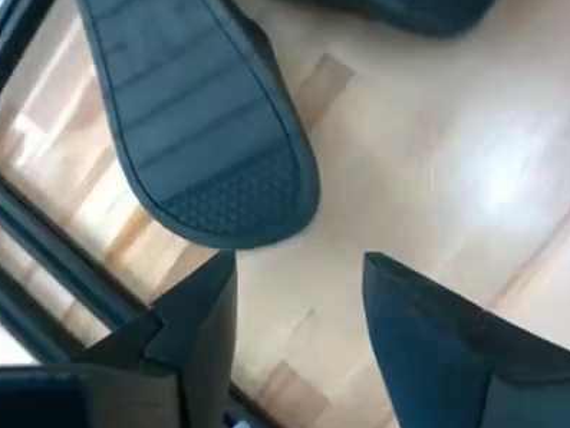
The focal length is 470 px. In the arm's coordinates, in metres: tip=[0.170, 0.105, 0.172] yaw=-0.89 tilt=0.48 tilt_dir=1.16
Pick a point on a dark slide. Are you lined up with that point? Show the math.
Dark slide: pixel (214, 150)
Where the gripper would land: (344, 242)
Offset right in the image ≈ -0.058 m
Offset up in the image ≈ 0.047 m
Image right, in the arm's axes = (cos(yaw), sin(yaw)) = (cos(-0.89), sin(-0.89)) = (0.629, -0.777)
Image up, in the arm's axes = (-sin(yaw), cos(yaw)) = (0.777, 0.629)
Move = offset right × image right + offset up × image up = -0.058 × (0.629, -0.777) + 0.047 × (0.777, 0.629) = (0.000, 0.075) m
New position = tip + move = (0.170, 0.105) + (0.000, 0.075) = (0.170, 0.180) m
Length of the move = √(0.000² + 0.075²) = 0.075 m
Lined up (within 0.02 m)? 0.075 ≥ 0.02, so no
